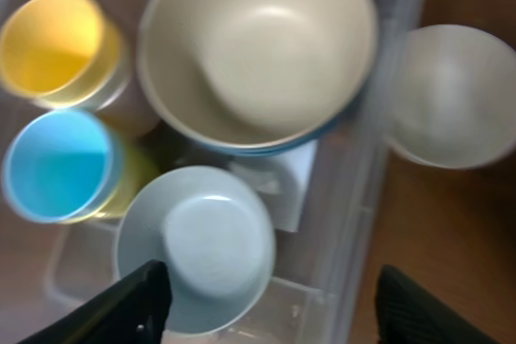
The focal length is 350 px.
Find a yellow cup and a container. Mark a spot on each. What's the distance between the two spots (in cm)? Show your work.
Yellow cup: pixel (57, 44), depth ≈ 24.2 cm
Container: pixel (20, 269), depth ≈ 33.5 cm
Offset in the image plane ≈ 21.0 cm
Depth offset = 33.5 − 24.2 = 9.3 cm
Straight-line distance = √(offset in the image plane² + depth offset²) = √(21.0² + 9.3²) = 23.0 cm
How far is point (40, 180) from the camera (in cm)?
24.8
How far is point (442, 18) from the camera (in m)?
0.331
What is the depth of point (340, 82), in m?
0.279
